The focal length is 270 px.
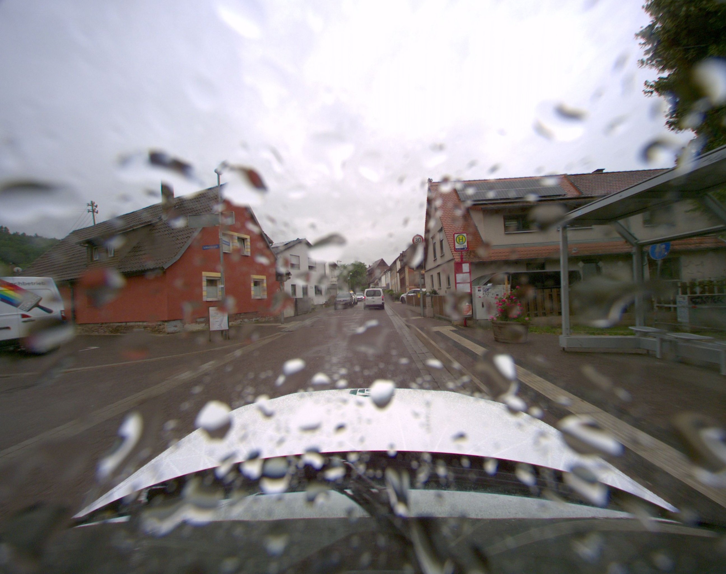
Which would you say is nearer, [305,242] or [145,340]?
[145,340]

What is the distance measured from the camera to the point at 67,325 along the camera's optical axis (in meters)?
9.06

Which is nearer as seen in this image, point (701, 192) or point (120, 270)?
point (701, 192)

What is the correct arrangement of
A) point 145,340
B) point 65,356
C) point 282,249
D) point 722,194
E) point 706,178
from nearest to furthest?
point 706,178, point 722,194, point 65,356, point 145,340, point 282,249

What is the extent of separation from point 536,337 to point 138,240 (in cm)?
1876

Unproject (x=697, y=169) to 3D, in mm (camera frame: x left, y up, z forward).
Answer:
(-3833, 1335, 3166)

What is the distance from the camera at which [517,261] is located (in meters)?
13.3

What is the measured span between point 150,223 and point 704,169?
20.1 metres

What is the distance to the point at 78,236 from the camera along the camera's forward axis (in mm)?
21264

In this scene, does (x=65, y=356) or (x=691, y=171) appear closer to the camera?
(x=691, y=171)

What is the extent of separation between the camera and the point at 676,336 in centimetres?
403

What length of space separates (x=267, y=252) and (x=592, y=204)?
16.4 m

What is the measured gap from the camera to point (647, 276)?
5058 mm

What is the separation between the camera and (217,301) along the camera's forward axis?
13.8 meters

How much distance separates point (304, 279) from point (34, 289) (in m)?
21.9

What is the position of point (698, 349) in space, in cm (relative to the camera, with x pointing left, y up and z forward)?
(-494, -95, 407)

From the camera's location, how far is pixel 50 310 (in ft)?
28.5

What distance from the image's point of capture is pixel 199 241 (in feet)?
43.1

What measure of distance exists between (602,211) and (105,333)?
63.6 ft

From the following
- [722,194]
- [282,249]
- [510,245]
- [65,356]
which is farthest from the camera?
[282,249]

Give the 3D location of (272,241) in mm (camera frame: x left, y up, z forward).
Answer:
(6767, 3040, 19221)

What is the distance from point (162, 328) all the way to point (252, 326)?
3677mm

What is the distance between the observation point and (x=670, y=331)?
4.16 meters
